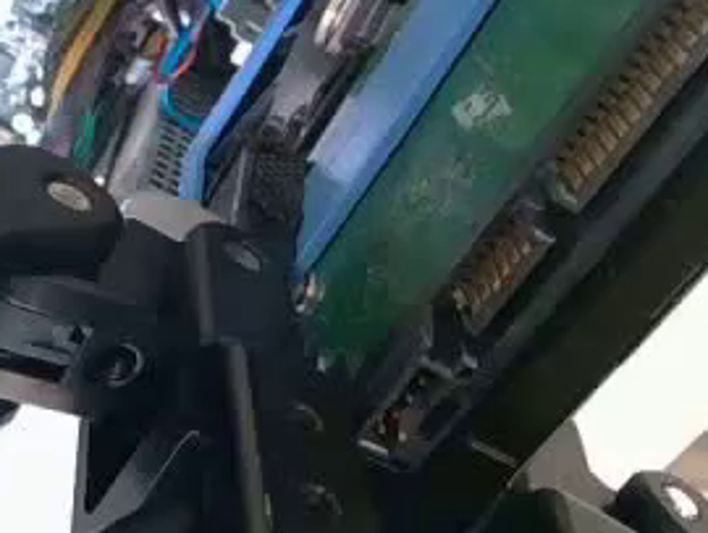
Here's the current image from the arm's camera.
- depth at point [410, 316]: 4 inches.
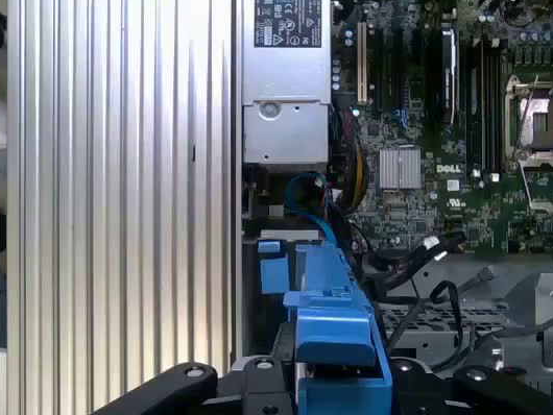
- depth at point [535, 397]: 4 inches.
